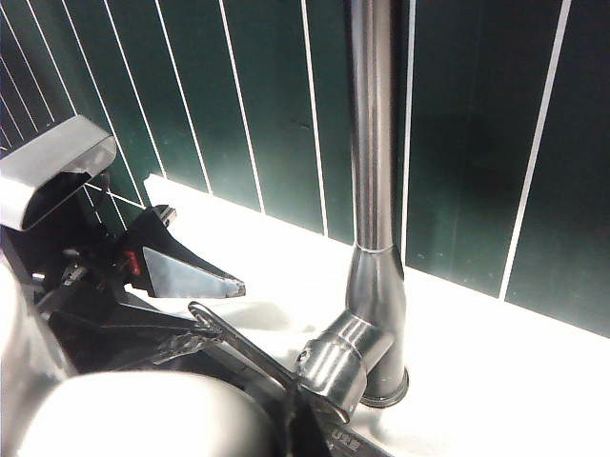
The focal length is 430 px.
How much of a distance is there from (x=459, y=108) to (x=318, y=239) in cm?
18.0

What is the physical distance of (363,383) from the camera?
10.79 inches

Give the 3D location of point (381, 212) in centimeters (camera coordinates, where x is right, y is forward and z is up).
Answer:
(3.9, 23.8, 0.8)

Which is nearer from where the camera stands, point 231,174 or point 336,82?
point 336,82

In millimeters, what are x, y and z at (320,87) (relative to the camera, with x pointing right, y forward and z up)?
(8, 318, 103)

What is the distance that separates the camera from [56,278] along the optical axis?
25.1 centimetres

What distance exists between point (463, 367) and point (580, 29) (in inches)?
9.89

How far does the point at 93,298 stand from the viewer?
0.797 feet

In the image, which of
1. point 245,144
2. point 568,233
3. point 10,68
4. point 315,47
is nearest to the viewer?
point 568,233

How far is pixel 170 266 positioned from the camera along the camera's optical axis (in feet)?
0.863

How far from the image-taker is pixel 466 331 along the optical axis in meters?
0.350

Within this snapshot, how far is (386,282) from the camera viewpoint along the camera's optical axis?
269 mm

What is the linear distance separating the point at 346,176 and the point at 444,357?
0.170 meters

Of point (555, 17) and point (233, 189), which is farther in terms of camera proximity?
point (233, 189)

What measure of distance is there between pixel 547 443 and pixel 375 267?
176 millimetres

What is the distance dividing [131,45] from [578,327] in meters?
0.462

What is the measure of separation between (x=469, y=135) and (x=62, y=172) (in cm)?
23.3

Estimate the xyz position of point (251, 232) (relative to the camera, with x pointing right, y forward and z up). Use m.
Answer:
(-0.058, 0.426, -0.006)

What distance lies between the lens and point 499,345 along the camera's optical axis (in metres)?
0.336

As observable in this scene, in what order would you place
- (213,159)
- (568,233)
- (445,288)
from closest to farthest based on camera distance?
1. (568,233)
2. (445,288)
3. (213,159)

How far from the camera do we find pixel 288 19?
0.998ft

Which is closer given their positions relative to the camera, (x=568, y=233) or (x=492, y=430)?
(x=568, y=233)

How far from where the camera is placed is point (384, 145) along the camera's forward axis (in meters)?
0.214
